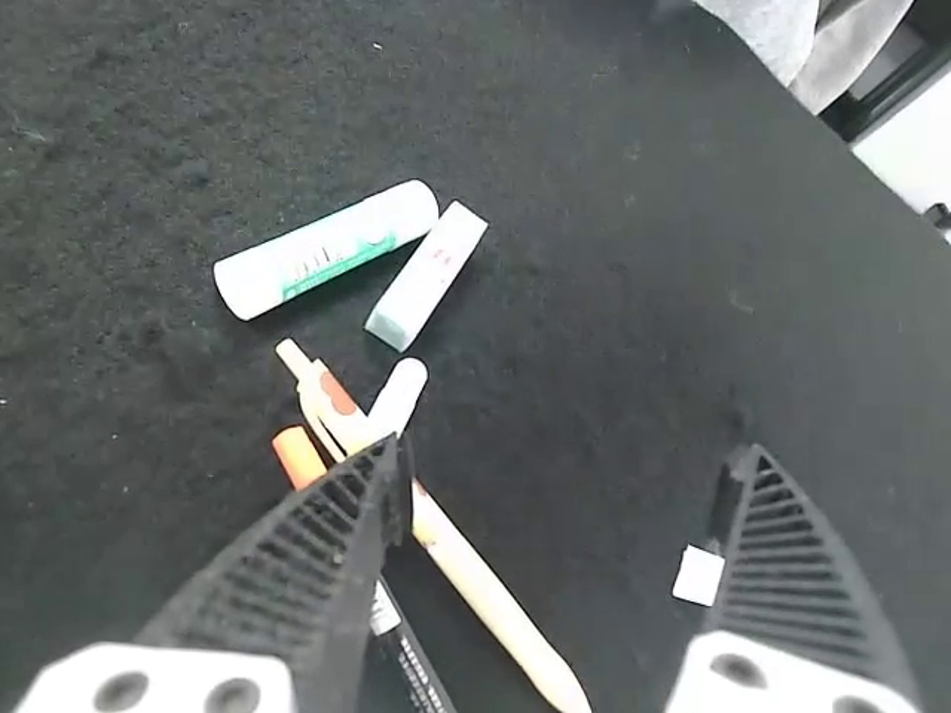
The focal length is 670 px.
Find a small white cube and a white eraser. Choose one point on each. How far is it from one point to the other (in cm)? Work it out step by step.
Small white cube: pixel (700, 575), depth ~ 23.7 cm
White eraser: pixel (425, 275), depth ~ 23.3 cm
Offset in the image plane ~ 14.2 cm
Depth offset = 23.7 - 23.3 = 0.4 cm
Total distance = sqrt(offset in the image plane**2 + depth offset**2) = sqrt(14.2**2 + 0.4**2) = 14.2 cm
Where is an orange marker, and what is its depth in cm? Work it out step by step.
Position in the image: (297, 453)
Edge pixels: (281, 464), (315, 447)
Apparent size = sqrt((315 - 281)**2 + (464 - 447)**2) = 38 px
Actual size ~ 1.1 cm
Depth = focal length * actual size / apparent size = 670 * 1.1 / 38 = 19.4 cm
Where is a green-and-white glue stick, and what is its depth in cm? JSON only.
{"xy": [327, 247], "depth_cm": 22.6}
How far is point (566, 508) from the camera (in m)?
0.23
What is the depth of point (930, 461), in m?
0.30
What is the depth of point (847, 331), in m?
0.33
